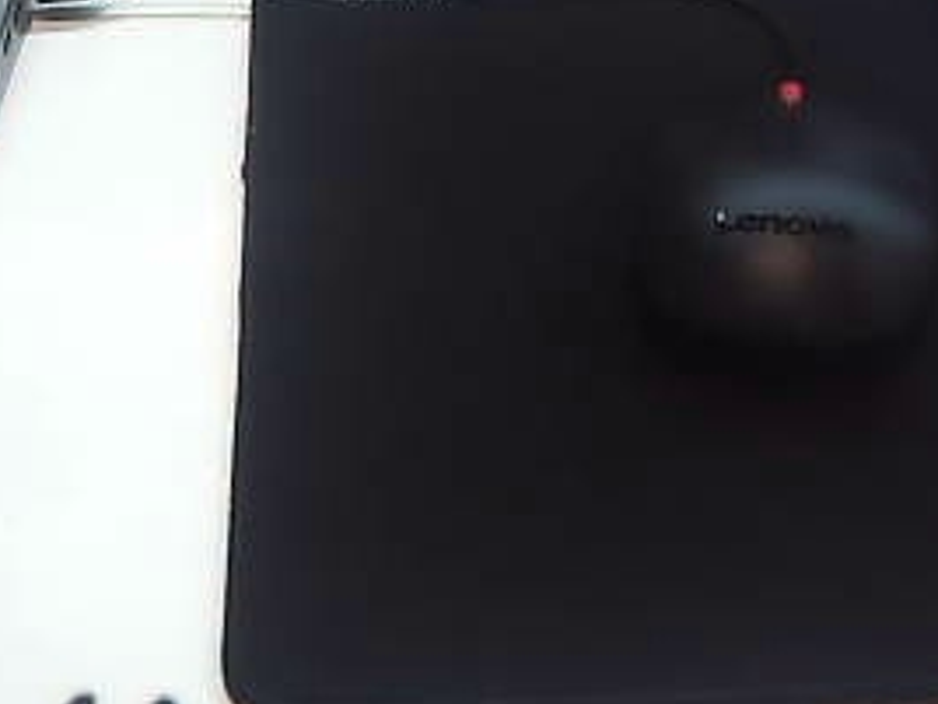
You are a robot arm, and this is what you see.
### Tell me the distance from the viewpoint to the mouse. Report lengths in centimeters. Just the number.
32.2

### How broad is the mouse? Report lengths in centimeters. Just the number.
5.8

